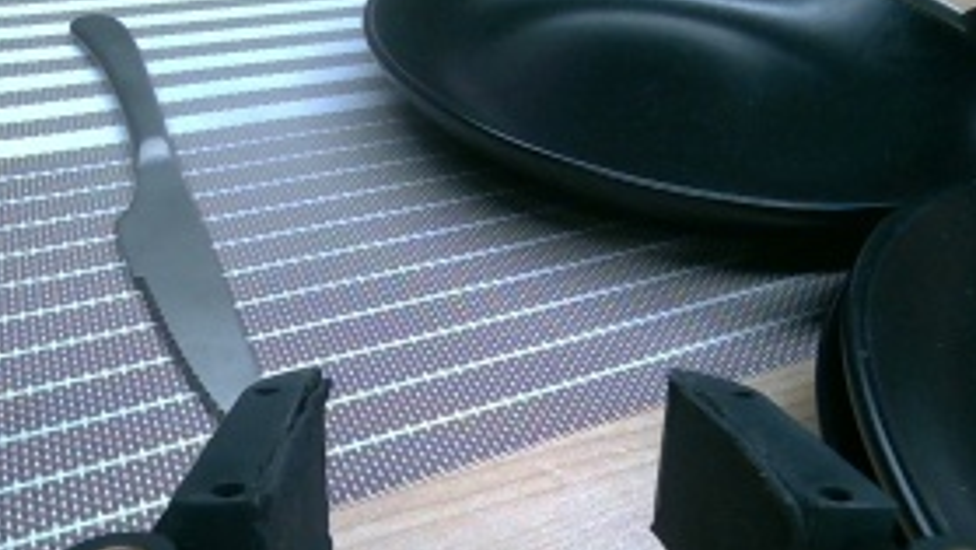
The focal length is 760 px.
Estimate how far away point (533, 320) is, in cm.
18.4
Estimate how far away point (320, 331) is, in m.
0.176
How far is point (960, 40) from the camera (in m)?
0.264
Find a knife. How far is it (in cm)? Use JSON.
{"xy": [173, 243], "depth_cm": 19.4}
